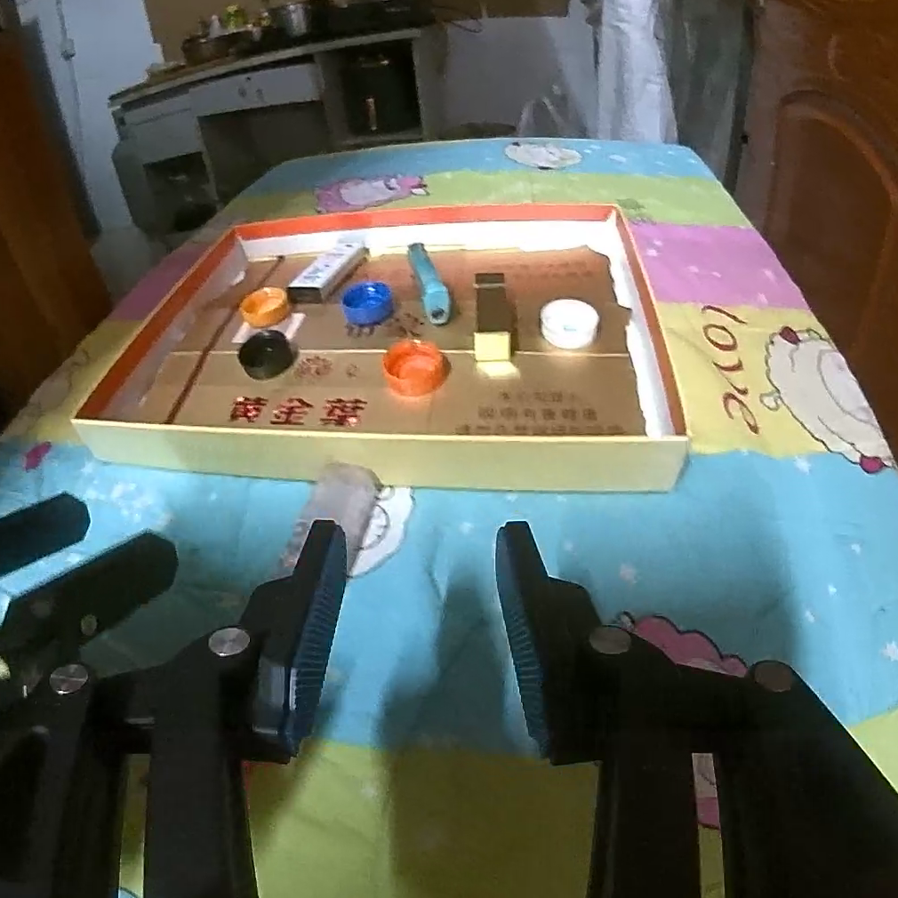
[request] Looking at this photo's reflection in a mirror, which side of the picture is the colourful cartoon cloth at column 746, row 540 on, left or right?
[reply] left
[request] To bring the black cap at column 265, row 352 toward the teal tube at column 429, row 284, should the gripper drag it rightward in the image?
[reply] yes
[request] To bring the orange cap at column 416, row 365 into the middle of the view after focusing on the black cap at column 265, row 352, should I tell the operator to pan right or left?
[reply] right
